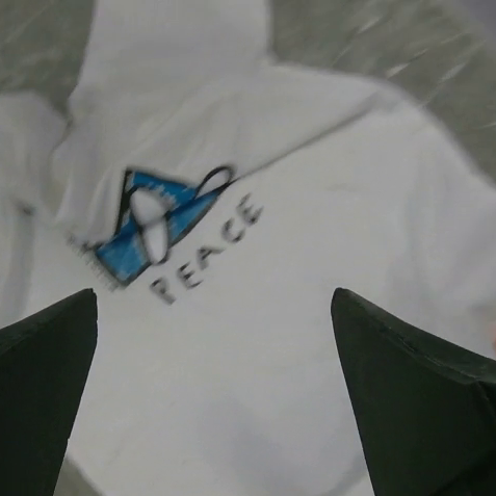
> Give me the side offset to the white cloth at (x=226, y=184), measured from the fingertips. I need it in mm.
Probably 1 millimetre right.
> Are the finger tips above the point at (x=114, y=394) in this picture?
Yes.
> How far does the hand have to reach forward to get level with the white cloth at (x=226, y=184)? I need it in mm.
It's 236 millimetres.
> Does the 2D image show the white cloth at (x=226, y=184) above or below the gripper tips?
The white cloth at (x=226, y=184) appears above the gripper tips in the 2D image.
